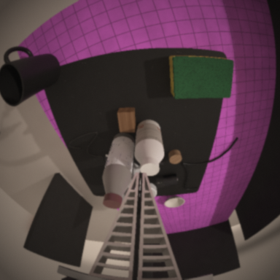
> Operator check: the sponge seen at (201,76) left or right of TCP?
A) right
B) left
A) right
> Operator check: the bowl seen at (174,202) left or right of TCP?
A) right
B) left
A) right
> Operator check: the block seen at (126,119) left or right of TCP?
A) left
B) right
A) left
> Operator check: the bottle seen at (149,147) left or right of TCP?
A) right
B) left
A) right
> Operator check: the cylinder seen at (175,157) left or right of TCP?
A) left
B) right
B) right
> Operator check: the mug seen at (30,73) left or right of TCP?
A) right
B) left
B) left
